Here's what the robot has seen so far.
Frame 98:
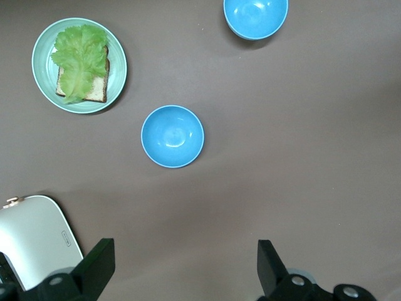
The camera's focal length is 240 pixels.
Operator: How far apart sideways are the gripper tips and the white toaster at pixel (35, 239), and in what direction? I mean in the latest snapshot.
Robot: It's 31.5 centimetres to the left.
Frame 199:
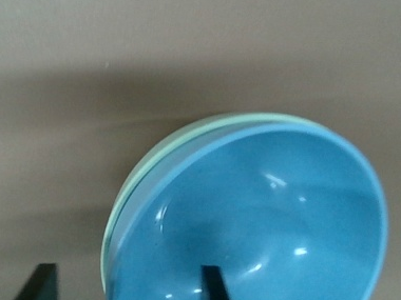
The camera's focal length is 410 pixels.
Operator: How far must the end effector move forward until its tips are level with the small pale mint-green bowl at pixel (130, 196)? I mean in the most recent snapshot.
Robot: Close to 1.1 centimetres.
